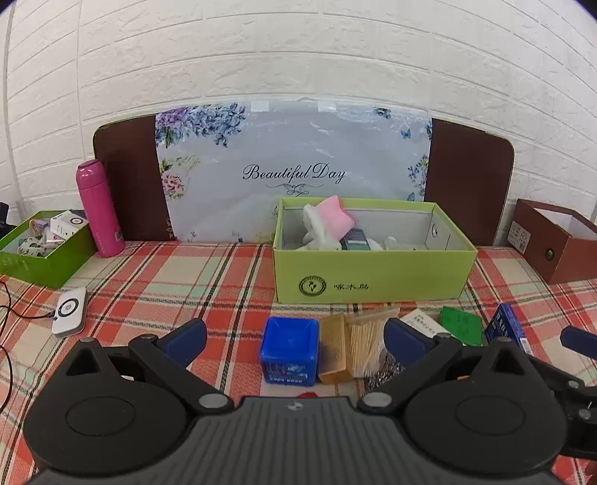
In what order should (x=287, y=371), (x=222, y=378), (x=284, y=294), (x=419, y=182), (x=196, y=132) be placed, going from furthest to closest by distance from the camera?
1. (x=419, y=182)
2. (x=196, y=132)
3. (x=284, y=294)
4. (x=222, y=378)
5. (x=287, y=371)

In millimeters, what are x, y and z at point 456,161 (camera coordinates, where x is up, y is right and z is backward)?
(170, 303, -434)

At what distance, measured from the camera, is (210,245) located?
512 millimetres

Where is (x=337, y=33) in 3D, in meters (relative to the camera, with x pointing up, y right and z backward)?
(0.362, 0.072, -0.350)

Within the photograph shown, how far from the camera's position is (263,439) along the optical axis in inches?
1.86

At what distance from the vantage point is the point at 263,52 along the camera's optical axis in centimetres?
37.2

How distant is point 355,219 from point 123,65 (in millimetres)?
537

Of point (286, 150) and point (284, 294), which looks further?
point (286, 150)

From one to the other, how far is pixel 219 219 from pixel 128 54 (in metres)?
0.390

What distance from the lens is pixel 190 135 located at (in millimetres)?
424

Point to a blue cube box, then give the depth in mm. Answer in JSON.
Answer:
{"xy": [290, 349], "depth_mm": 250}

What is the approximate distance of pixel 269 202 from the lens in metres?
0.489

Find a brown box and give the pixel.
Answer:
[556, 243]

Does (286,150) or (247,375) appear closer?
(247,375)

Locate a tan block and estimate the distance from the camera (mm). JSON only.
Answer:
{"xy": [333, 347], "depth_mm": 281}

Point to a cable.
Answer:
[46,316]

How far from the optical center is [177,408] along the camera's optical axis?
54mm

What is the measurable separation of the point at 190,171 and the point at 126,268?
8.37 inches

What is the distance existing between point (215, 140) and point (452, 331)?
0.462 metres

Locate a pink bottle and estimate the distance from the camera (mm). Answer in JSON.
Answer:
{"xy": [99, 209], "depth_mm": 433}

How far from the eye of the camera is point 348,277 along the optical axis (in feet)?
1.139

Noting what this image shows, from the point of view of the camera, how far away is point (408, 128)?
411 millimetres

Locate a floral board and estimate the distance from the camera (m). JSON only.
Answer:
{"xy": [295, 168], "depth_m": 0.453}
